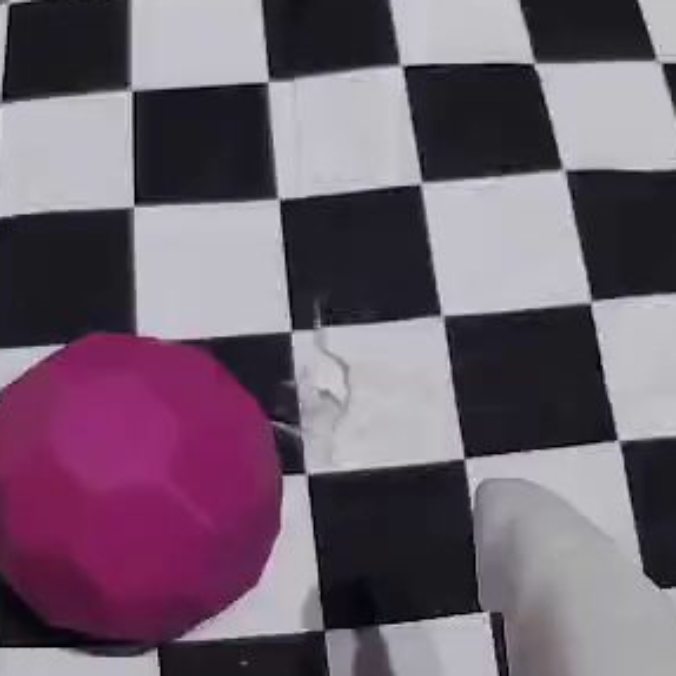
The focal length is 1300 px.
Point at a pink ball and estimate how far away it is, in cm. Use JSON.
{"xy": [126, 484], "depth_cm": 12.4}
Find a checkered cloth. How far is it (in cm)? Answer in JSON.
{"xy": [561, 85], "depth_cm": 18.9}
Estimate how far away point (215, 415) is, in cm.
13.2
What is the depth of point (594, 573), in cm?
9.7
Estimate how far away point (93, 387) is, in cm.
12.9
